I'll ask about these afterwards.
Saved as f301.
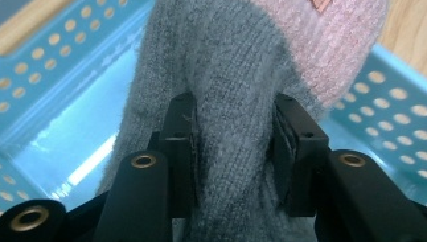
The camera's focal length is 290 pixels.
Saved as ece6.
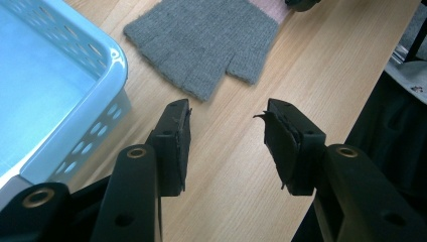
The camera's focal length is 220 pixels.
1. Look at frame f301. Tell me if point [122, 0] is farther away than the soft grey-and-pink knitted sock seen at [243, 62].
yes
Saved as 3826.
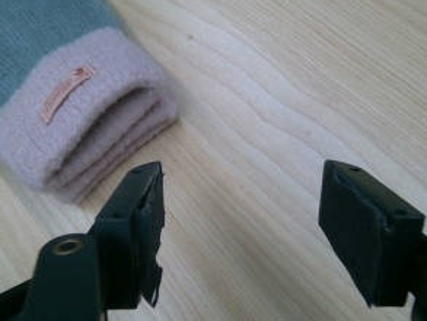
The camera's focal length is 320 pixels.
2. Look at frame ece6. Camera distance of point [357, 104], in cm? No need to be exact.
The depth is 22 cm.
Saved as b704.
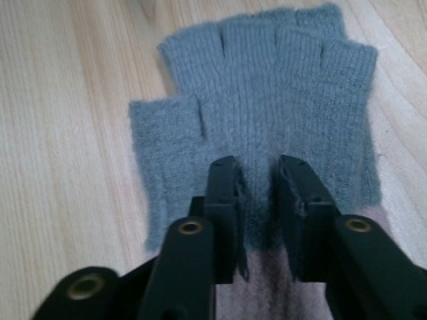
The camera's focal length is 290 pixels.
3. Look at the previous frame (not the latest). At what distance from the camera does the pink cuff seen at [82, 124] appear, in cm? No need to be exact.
That's 13 cm.
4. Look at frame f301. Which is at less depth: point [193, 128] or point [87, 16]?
It's point [193, 128].
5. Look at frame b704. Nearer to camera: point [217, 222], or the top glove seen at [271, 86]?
Going with point [217, 222].
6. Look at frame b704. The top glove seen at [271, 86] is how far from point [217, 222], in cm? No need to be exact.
It's about 6 cm.
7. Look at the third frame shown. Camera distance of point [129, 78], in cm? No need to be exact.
About 14 cm.
